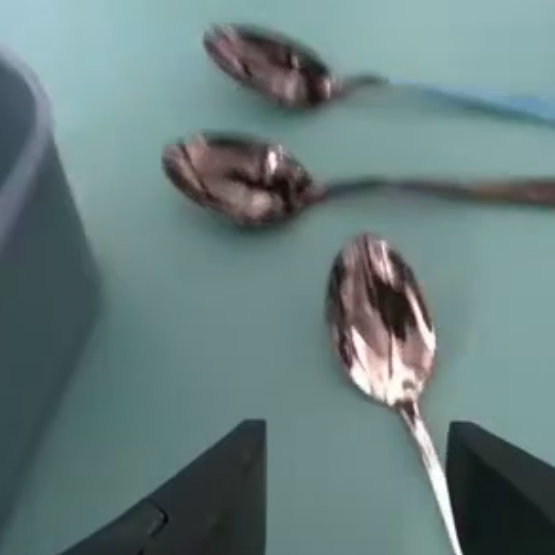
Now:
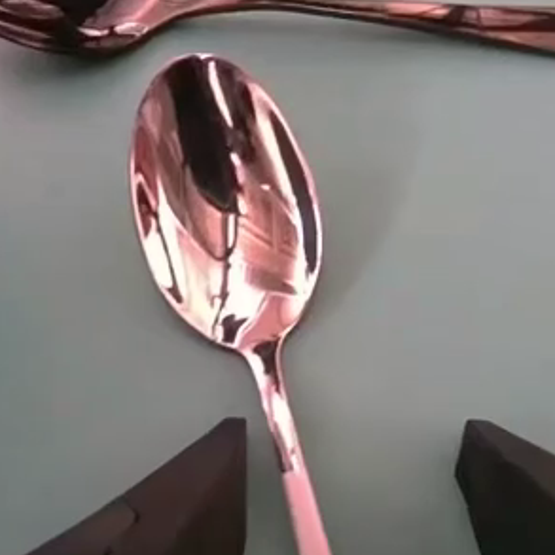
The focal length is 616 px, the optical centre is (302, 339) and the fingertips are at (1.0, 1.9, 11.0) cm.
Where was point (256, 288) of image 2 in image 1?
[404, 371]
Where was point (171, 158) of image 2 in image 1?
[353, 299]
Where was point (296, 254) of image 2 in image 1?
[425, 349]
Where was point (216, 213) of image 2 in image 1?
[382, 334]
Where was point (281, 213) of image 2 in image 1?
[418, 329]
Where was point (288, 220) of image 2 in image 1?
[423, 333]
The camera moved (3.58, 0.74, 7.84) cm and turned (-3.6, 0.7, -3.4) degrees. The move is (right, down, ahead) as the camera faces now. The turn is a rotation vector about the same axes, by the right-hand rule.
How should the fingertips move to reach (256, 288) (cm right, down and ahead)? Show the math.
Same point in image 1: (404, 371)
Lens distortion: small
Without the rotation = (404, 371) rotated by (3.6, -0.7, 3.4) degrees = (395, 338)
Shift in x = 395 - 256 = 139 px
Pixels from centre = 395 - 302 = 93 px
Depth = (focal length * move right - pixels from centre * move ahead) / shift = (616 * 3.58 - 93 * 7.84) / 139 = (2205.28 - 729.12) / 139 = 1476.16 / 139 = 10.6 cm
Right of the camera = (x - centre x) * depth / focal length = (256 - 302) * 10.6 / 616 = -0.8 cm
Down from the camera = (y - centre y) * depth / focal length = (288 - 339) * 10.6 / 616 = -0.9 cm
From the fingertips = (right, down, depth) - fingertips = (-0.8, -0.9, 10.6) - (1.0, 1.9, 11.0) = (-1.8, -2.8, -0.4) cm
Would the fingertips close on that exact spot? no
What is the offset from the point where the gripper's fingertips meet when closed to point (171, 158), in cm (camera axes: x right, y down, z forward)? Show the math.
Same point in image 1: (353, 299)
Lens distortion: small
Without the rotation = (353, 299) rotated by (3.6, -0.7, 3.4) degrees = (349, 263)
Shift in x = 349 - 171 = 178 px
Pixels from centre = 349 - 302 = 47 px
Depth = (focal length * move right - pixels from centre * move ahead) / shift = (616 * 3.58 - 47 * 7.84) / 178 = (2205.28 - 368.48) / 178 = 1836.8 / 178 = 10.3 cm
Right of the camera = (x - centre x) * depth / focal length = (171 - 302) * 10.3 / 616 = -2.2 cm
Down from the camera = (y - centre y) * depth / focal length = (158 - 339) * 10.3 / 616 = -3.0 cm
From the fingertips = (right, down, depth) - fingertips = (-2.2, -3.0, 10.3) - (1.0, 1.9, 11.0) = (-3.2, -4.9, -0.7) cm
Would the fingertips close on that exact spot? no
